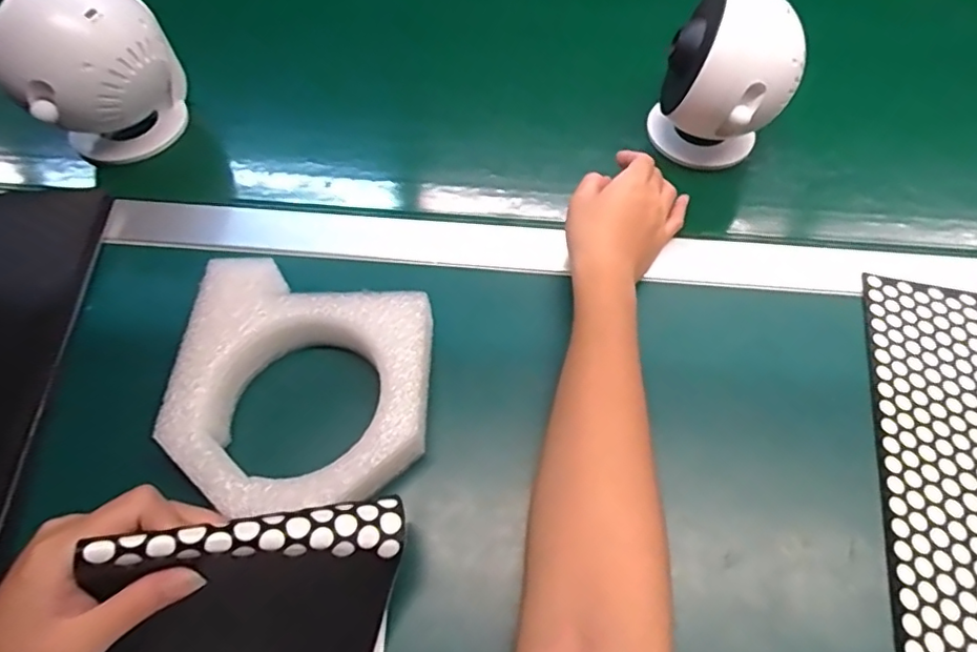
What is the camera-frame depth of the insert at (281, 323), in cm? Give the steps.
Edge pixels: (163, 397), (428, 397)
Physical size across the view ≈ 16.4 cm
Size in the image = 428 − 163 = 265 px
Focal length ≈ 610 px
Depth = focal length × physical size / size in the image = 610 × 16.4 / 265 = 37.8 cm
